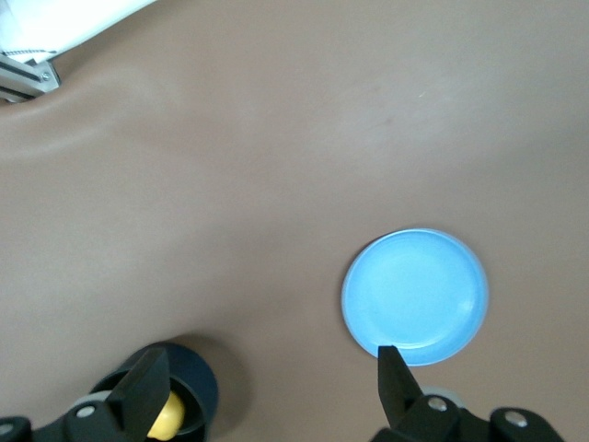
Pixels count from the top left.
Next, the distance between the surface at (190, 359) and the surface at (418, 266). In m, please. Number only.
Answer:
0.356
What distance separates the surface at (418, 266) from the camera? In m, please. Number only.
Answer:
0.503
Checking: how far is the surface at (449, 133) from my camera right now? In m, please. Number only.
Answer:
0.490
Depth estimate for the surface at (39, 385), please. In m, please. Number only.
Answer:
0.556
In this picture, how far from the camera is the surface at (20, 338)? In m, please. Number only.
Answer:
0.548
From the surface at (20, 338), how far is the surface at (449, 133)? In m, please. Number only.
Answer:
0.711
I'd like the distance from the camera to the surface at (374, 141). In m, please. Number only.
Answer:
0.496
